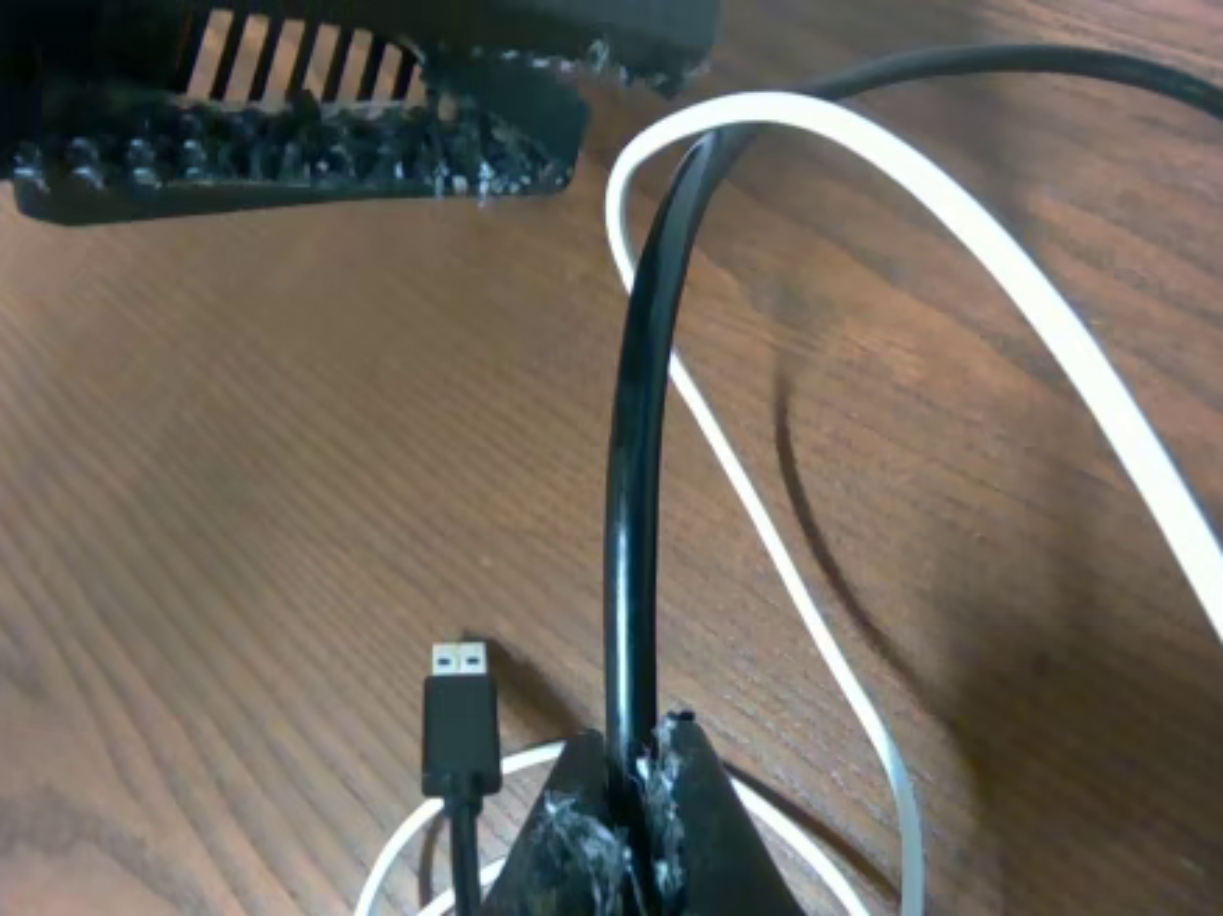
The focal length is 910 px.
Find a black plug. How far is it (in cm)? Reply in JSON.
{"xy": [464, 777], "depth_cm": 16.7}
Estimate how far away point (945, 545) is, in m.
0.18
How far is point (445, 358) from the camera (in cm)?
23.2
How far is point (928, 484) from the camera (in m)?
0.18
